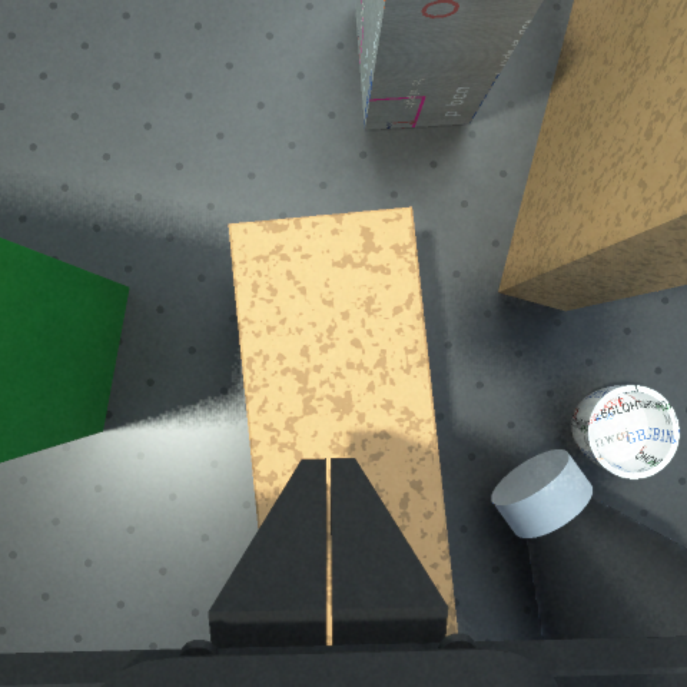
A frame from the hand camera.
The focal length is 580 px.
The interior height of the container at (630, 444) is 15 mm.
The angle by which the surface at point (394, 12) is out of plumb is 0 degrees.
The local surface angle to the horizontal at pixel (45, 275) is 90 degrees.
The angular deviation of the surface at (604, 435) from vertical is 90 degrees.
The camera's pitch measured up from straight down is 3 degrees.
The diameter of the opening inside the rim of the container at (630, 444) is 29 mm.
